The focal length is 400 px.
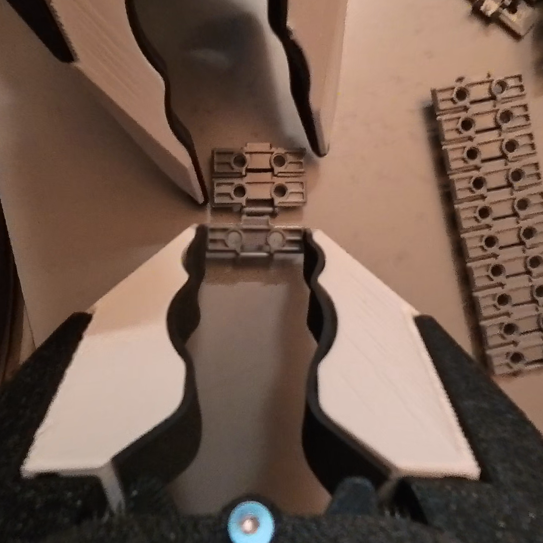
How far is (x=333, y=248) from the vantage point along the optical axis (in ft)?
0.40

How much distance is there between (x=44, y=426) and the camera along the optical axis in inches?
2.65

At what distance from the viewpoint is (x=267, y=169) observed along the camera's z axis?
0.16 meters

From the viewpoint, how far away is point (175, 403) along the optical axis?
7.2cm

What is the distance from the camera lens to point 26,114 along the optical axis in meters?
0.16

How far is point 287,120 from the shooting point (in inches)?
6.63

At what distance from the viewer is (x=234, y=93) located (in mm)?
167

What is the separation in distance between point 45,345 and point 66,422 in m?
0.02

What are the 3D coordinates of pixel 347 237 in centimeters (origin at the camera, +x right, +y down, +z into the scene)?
(3.2, -1.5, 17.1)

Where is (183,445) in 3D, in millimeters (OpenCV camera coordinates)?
(-16, 31, 71)

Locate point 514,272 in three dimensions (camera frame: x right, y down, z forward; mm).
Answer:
(99, 0, 168)

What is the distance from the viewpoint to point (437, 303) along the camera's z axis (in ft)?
0.57

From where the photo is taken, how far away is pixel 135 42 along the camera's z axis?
0.364 feet
